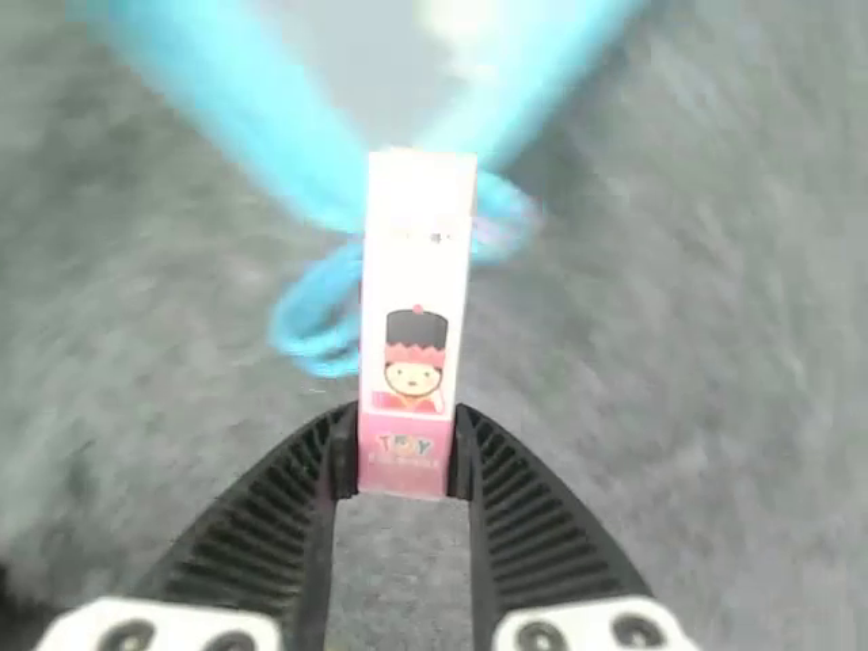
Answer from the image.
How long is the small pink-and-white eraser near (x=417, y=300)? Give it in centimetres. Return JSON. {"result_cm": 7}
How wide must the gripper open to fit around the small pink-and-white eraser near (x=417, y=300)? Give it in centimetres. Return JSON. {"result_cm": 2}
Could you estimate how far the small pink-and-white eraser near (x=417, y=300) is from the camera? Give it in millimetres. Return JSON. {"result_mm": 110}
